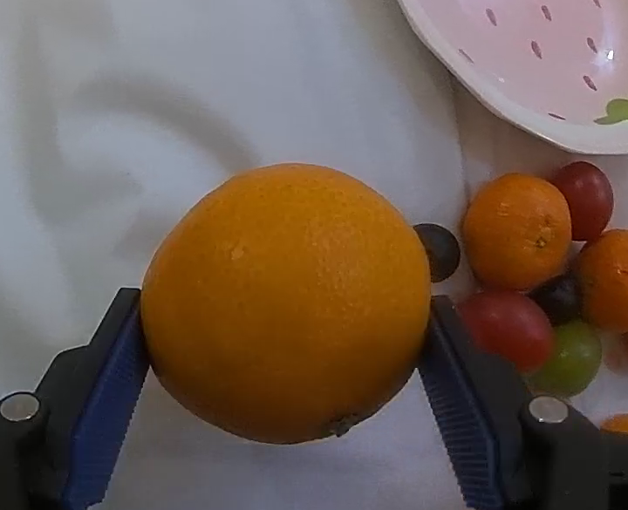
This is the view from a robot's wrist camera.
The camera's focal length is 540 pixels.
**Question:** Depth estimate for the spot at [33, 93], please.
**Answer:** 17 centimetres.

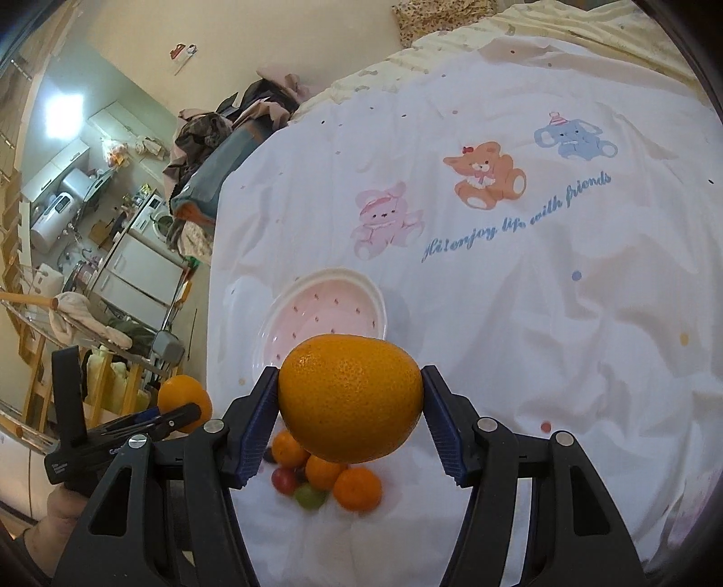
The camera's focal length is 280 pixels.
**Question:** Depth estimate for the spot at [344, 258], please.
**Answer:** 39 centimetres.

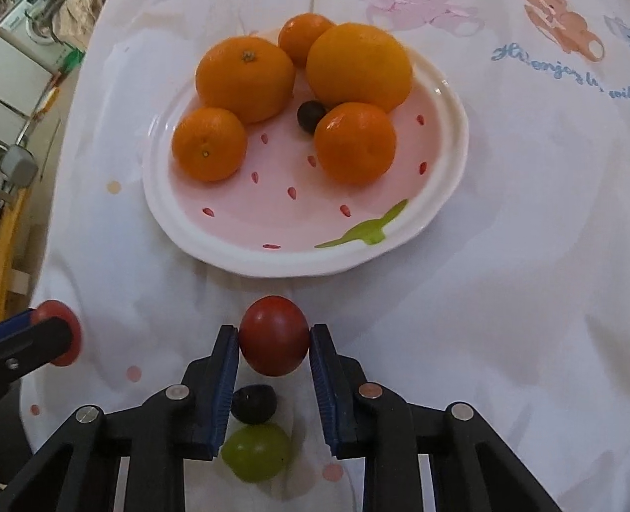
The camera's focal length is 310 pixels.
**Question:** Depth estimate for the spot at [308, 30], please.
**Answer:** 16 centimetres.

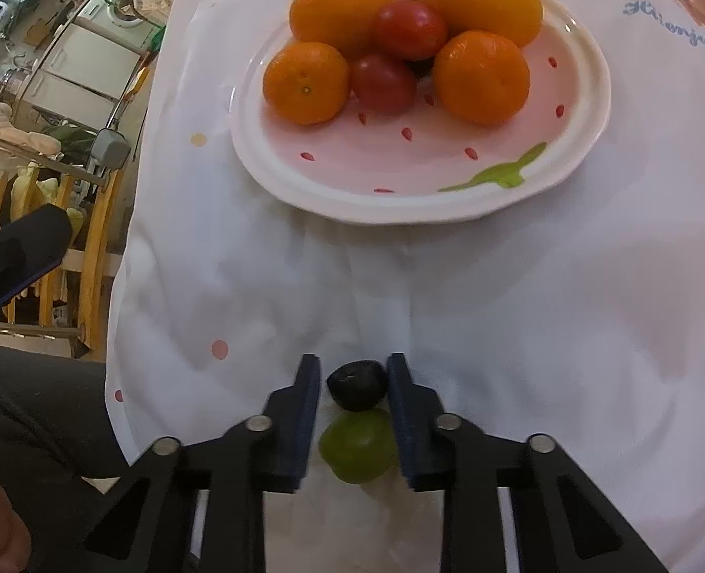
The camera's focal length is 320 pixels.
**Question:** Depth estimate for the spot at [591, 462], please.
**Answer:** 8 centimetres.

